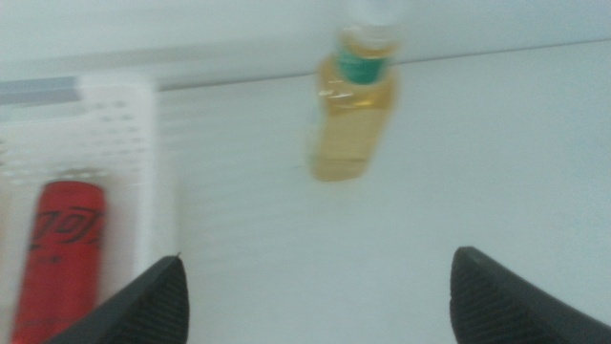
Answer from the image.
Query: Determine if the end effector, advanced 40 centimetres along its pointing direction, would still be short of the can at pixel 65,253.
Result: No
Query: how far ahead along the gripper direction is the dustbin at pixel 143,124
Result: About 23 centimetres
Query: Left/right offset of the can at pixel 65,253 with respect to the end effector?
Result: Left 18 centimetres
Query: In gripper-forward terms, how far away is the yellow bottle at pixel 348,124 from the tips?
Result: About 23 centimetres
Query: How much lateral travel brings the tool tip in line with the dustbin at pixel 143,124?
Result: Left 13 centimetres
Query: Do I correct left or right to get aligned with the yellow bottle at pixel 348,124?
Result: Right
